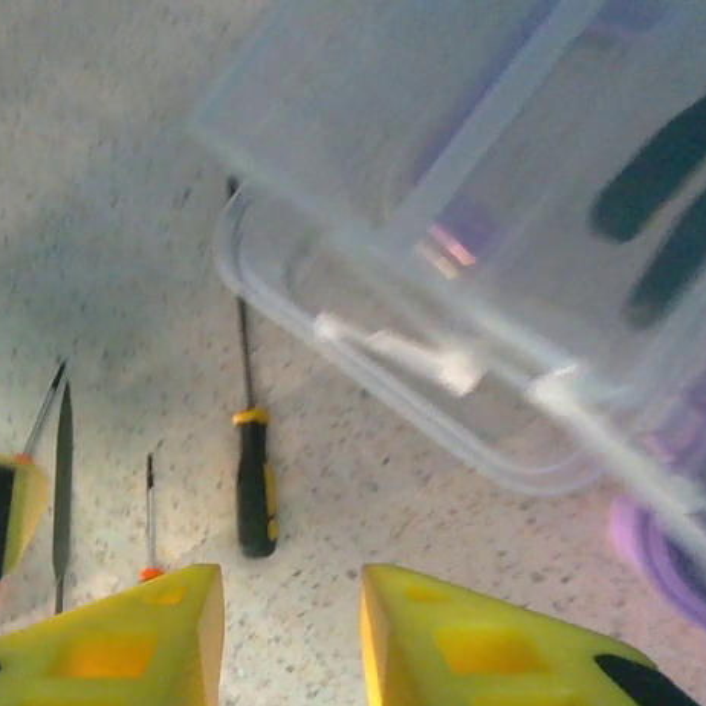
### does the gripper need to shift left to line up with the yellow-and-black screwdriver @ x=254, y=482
Yep

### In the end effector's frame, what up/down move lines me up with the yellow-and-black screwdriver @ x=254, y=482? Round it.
8 cm down

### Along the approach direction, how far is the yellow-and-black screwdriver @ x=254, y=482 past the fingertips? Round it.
13 cm

